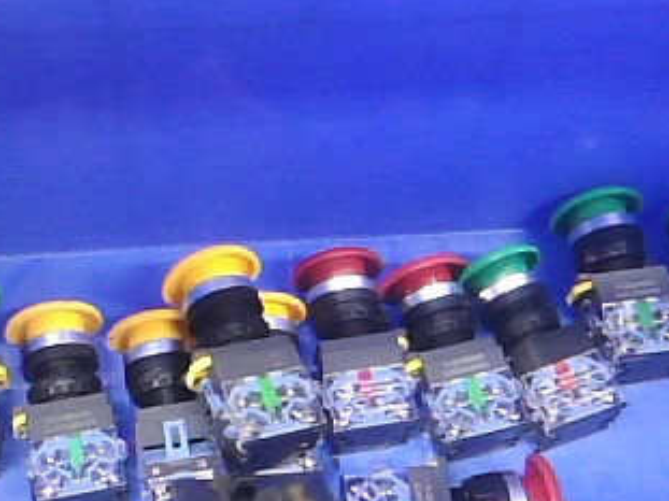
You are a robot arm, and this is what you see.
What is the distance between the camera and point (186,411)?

Roughly 378 millimeters

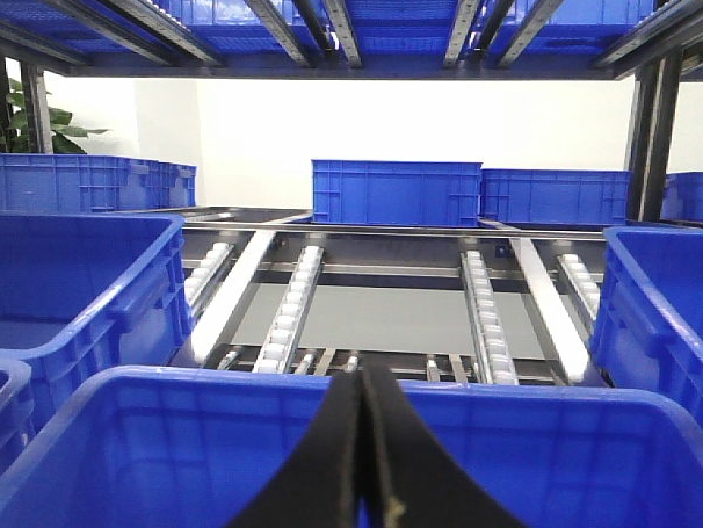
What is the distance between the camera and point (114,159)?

Roughly 1509 millimeters

